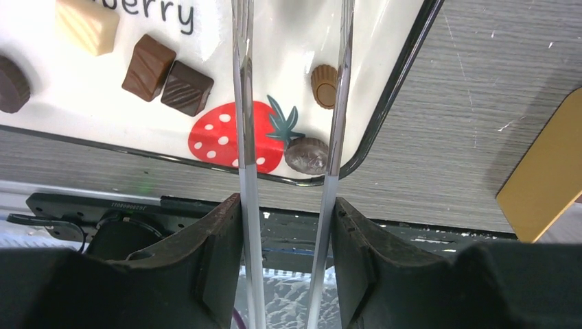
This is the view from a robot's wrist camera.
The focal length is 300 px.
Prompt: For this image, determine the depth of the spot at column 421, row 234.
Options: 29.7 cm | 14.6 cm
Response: 29.7 cm

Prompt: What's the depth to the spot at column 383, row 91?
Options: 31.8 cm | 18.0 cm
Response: 18.0 cm

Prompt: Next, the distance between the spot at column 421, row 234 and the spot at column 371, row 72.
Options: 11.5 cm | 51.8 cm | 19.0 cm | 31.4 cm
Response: 19.0 cm

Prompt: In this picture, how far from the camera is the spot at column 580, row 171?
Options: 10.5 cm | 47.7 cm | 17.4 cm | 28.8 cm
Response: 17.4 cm

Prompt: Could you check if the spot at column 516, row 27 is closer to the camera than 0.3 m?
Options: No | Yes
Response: Yes

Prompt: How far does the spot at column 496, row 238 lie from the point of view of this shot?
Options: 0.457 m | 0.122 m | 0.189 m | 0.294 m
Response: 0.294 m

